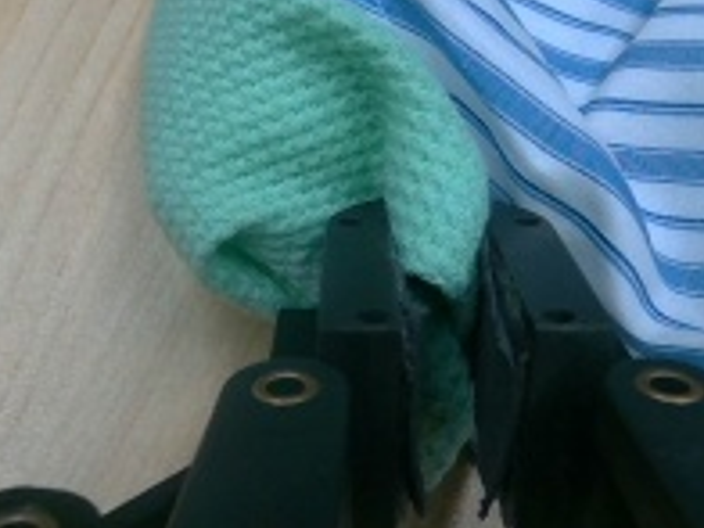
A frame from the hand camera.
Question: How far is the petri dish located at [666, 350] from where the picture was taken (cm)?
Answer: I can't find the petri dish in this picture.

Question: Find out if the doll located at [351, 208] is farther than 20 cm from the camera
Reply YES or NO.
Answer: I can't see the doll here.

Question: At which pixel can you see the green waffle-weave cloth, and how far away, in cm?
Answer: [310, 120], 9.4 cm

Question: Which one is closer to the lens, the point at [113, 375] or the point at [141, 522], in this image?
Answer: The point at [141, 522] is closest.

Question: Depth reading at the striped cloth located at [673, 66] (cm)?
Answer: It's roughly 10.9 cm from the lens.

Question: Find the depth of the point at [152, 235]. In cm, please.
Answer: Looks like 12.2 cm.

